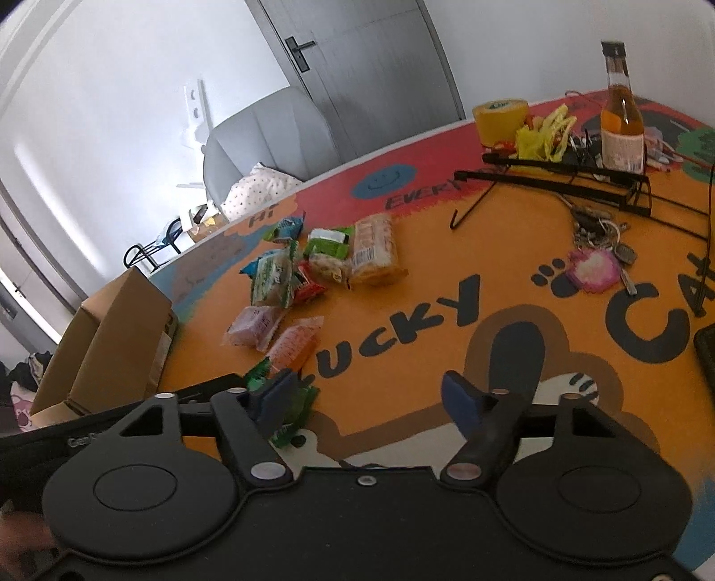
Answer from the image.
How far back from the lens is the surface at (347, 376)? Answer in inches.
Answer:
Its depth is about 9.5 inches.
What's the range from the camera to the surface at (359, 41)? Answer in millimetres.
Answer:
Roughly 1469 millimetres from the viewpoint.
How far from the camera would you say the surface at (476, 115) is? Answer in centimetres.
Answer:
Looks like 38.9 centimetres.
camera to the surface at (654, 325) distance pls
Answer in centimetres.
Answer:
Roughly 16.0 centimetres from the viewpoint.
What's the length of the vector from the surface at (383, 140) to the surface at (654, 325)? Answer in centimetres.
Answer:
Roughly 198.2 centimetres in a straight line.
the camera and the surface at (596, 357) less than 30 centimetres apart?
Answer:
yes
